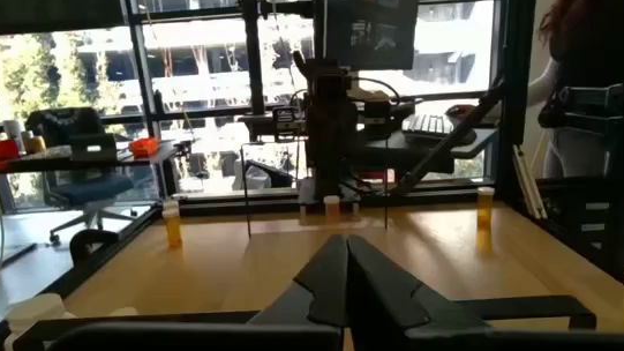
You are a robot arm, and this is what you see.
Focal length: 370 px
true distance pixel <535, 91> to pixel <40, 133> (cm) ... 215
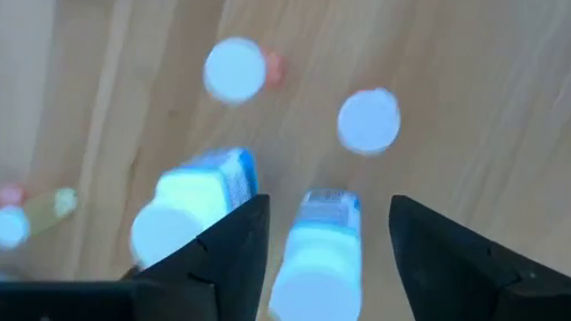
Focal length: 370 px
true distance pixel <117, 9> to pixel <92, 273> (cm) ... 24
